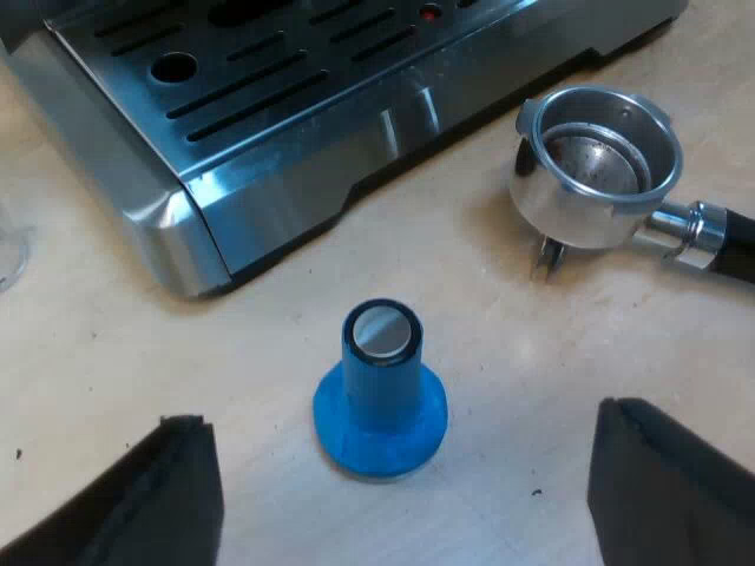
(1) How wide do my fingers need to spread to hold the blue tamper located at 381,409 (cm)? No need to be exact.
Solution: 5 cm
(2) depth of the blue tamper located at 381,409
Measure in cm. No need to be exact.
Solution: 23 cm
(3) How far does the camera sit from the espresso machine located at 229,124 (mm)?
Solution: 286 mm
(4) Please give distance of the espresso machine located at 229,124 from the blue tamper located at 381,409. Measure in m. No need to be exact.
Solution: 0.13 m
